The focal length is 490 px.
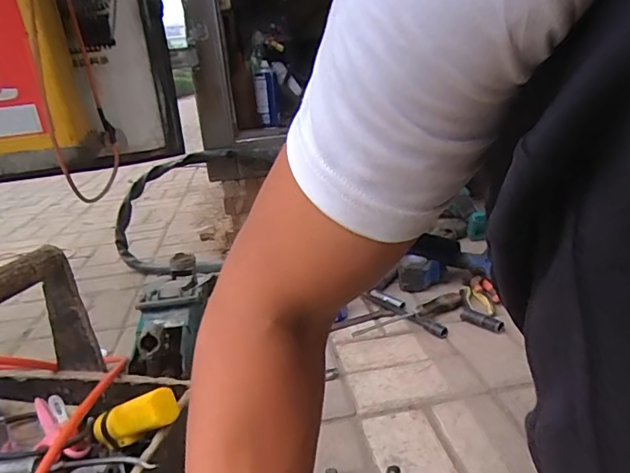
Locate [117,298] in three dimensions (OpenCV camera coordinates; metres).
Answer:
(-0.444, 0.140, 1.099)

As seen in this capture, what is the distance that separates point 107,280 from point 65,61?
1.697 feet

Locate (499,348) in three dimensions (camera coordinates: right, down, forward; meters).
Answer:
(0.298, 0.180, 0.791)

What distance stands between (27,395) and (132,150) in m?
0.554

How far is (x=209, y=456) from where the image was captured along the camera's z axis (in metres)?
0.273

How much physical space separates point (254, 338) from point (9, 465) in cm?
40.1

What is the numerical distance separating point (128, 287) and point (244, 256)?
0.950 m

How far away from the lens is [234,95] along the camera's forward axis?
130.1 centimetres

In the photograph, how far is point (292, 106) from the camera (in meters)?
1.414

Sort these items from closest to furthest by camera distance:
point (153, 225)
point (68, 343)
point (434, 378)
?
point (68, 343) → point (434, 378) → point (153, 225)

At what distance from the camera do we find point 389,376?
74.9 centimetres

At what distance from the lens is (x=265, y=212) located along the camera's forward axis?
28.9 cm

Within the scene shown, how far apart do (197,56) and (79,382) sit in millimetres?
764

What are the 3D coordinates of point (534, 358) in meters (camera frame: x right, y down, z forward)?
(0.086, 0.048, 0.191)

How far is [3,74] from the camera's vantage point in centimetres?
80.5

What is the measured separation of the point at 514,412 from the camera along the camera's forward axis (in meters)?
0.640

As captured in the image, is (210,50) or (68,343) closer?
(68,343)

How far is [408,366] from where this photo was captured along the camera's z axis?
2.541ft

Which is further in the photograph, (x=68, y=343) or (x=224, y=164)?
(x=224, y=164)

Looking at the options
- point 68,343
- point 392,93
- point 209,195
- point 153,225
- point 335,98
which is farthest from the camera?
point 209,195

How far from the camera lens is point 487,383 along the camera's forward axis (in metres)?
0.711

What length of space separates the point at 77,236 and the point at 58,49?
0.819 m

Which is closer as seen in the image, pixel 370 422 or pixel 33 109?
pixel 370 422
